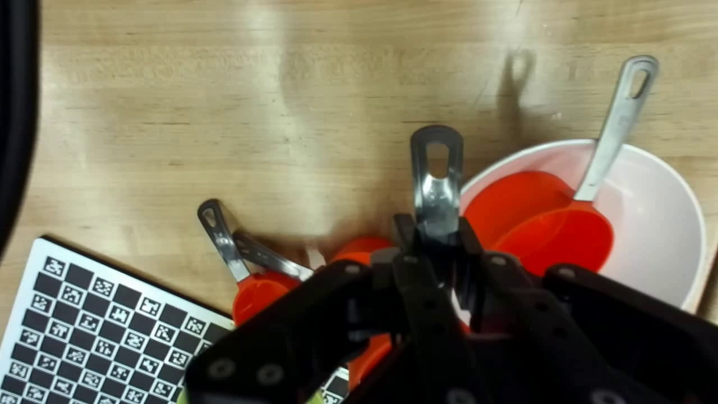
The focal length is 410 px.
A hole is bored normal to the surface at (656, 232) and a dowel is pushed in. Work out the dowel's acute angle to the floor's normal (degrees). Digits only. 62
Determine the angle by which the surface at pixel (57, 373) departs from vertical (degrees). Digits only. 87
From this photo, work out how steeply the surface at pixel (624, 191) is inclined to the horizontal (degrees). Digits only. 57
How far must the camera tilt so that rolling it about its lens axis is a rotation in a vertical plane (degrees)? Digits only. 69
